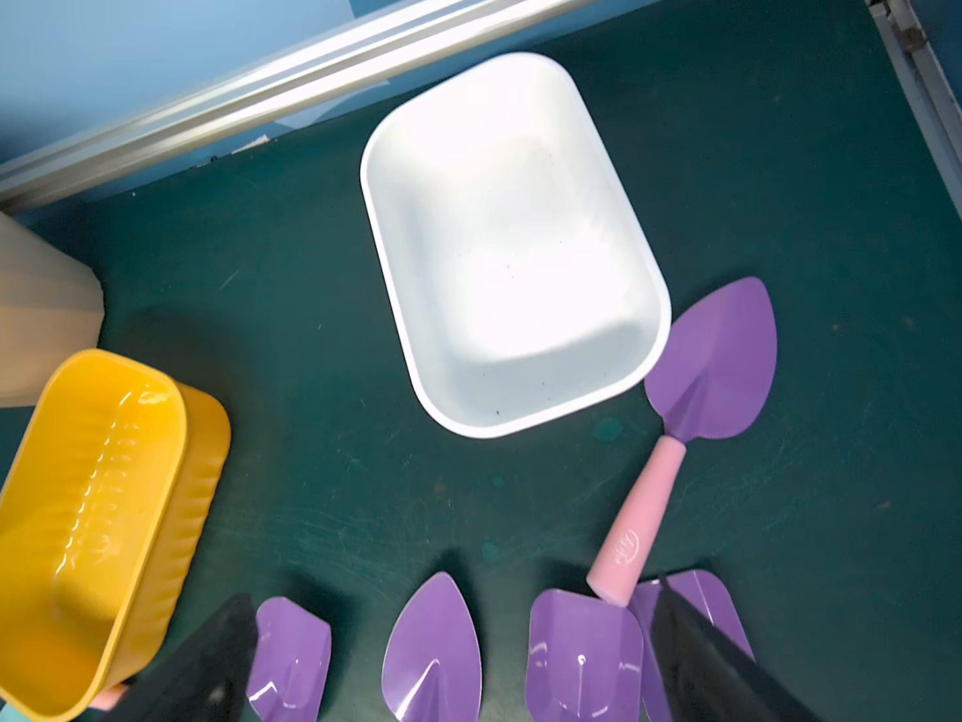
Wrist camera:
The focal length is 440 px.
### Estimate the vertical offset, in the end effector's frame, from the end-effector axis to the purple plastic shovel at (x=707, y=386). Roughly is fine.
2 inches down

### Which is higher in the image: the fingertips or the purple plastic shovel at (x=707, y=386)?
the purple plastic shovel at (x=707, y=386)

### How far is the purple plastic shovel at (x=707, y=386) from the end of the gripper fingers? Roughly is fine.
roughly 11 inches

